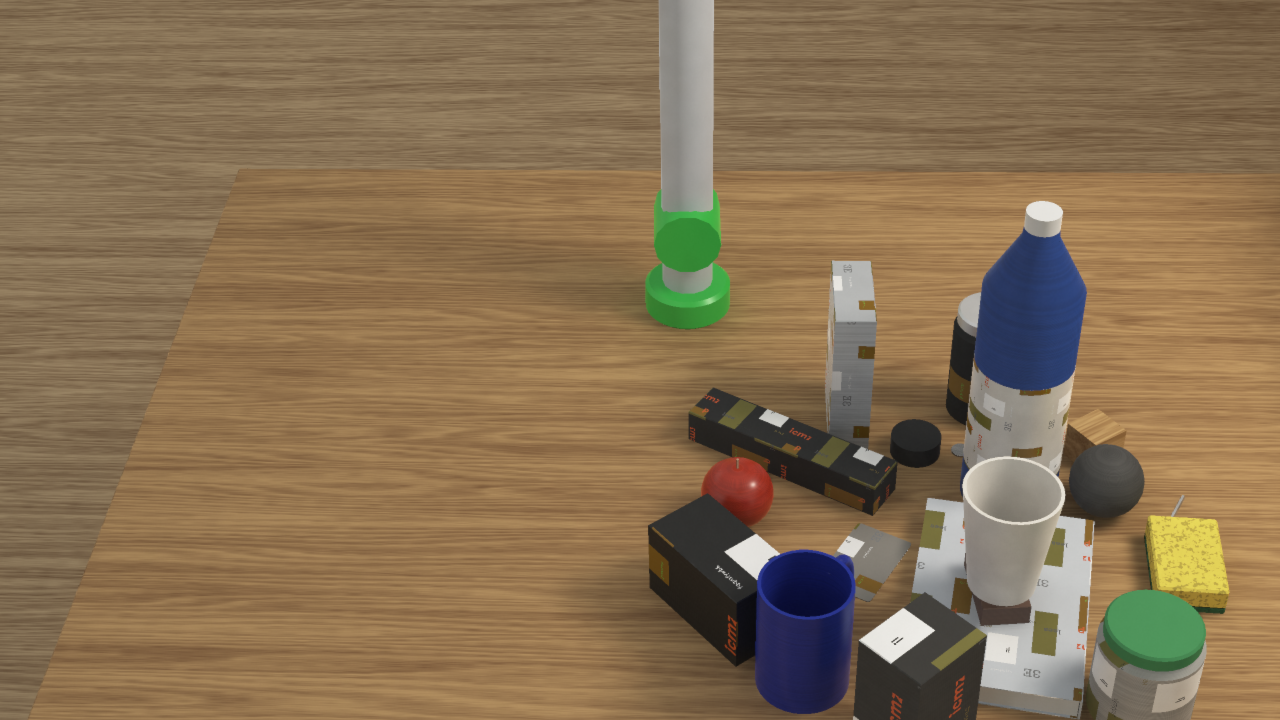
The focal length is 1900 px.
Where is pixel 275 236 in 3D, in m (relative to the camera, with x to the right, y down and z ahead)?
(-0.407, -0.138, 2.116)

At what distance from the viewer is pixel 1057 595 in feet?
5.331

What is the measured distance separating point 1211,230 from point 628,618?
85.8cm

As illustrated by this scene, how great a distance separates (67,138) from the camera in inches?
146.32

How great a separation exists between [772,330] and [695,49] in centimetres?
32.8

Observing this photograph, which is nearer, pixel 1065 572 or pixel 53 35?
pixel 1065 572

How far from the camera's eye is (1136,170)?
3.543 meters

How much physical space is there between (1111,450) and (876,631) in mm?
371

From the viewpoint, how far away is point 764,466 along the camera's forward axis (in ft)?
5.860

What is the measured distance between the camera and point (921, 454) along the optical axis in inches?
70.05

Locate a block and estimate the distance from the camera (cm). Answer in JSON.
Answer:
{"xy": [1092, 433], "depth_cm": 176.5}

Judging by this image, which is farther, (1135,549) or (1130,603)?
(1135,549)

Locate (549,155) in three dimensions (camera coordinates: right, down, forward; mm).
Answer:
(-173, -391, 3629)

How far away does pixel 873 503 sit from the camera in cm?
172.8

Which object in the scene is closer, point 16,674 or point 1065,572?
point 1065,572

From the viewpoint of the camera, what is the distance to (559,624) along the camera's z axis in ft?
5.382

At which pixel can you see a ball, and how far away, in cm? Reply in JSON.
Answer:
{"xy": [1106, 481], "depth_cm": 168.7}

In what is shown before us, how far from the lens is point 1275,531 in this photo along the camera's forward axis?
171.1cm

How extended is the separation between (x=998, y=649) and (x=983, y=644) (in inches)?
5.26
